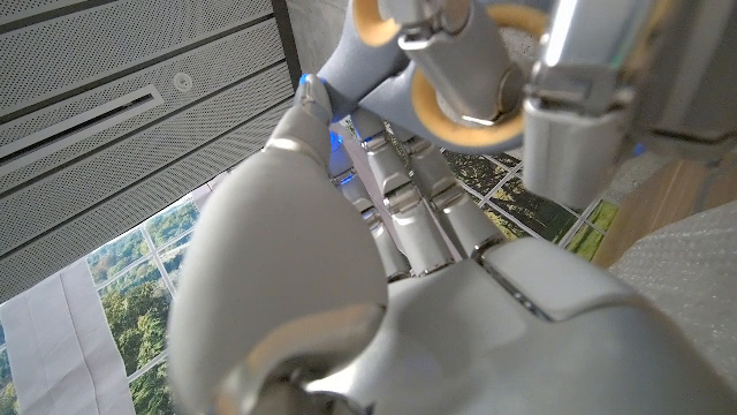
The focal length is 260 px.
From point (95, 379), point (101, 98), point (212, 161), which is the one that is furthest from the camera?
point (212, 161)

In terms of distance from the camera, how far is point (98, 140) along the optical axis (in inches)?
41.20

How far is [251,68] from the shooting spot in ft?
4.32

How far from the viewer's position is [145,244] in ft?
1.88

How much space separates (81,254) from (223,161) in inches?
29.04

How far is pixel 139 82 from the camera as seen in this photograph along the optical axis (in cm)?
104.9

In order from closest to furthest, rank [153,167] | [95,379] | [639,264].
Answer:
[639,264], [95,379], [153,167]

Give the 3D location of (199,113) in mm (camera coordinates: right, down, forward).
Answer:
(-795, -448, 1250)

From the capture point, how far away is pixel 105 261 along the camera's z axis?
0.55 metres

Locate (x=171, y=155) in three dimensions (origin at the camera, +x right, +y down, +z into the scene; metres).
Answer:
(-0.935, -0.262, 1.250)

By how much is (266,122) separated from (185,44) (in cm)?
48.7

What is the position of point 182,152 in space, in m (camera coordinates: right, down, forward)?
(-0.898, -0.279, 1.278)

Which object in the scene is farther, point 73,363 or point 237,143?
point 237,143

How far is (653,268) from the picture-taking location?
10.23 inches

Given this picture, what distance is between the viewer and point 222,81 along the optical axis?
125.3cm

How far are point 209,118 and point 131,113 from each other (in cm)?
29.4

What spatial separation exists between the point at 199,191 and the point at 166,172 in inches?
33.64

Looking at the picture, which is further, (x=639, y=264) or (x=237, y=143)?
(x=237, y=143)

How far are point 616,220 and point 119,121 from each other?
1.72m

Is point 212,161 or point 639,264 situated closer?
point 639,264

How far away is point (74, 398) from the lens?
17.50 inches

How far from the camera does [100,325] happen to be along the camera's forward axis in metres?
0.50

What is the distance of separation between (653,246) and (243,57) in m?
1.53
